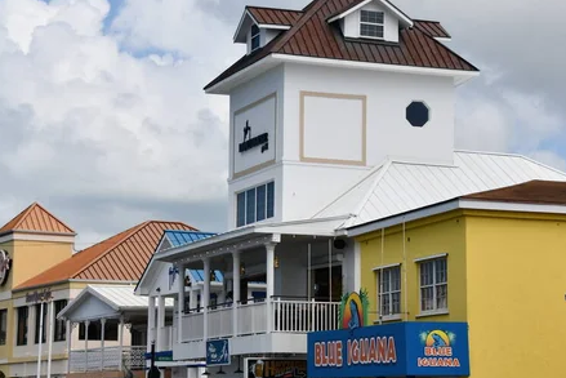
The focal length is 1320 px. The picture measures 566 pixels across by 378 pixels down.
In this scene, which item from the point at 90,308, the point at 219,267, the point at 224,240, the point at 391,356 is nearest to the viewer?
the point at 391,356

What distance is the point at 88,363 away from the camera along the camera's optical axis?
5510 centimetres

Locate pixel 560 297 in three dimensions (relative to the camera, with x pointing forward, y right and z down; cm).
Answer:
(2888, 608, 238)

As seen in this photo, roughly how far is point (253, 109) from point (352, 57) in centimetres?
387

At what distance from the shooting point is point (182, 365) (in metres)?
42.8

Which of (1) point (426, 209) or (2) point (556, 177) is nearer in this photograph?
(1) point (426, 209)

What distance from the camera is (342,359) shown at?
102 ft

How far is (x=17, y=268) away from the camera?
230 feet

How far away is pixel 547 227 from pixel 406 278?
3.87 meters

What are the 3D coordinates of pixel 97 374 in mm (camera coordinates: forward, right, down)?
(53348, -7502, 7502)

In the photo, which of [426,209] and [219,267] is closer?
[426,209]

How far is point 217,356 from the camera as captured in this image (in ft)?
120

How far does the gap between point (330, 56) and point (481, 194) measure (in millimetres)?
10802

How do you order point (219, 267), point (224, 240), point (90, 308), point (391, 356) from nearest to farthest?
point (391, 356) → point (224, 240) → point (219, 267) → point (90, 308)

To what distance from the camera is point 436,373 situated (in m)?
27.9

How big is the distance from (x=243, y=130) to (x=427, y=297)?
1280 centimetres

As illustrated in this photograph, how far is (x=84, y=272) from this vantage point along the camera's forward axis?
2485 inches

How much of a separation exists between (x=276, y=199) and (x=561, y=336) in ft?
40.0

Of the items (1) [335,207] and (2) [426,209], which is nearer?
(2) [426,209]

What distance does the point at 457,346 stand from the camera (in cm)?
2808

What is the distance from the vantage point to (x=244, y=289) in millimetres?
42968

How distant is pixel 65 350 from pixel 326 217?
30.5m

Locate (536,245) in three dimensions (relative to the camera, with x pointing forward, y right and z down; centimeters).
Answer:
(2894, 558, 125)
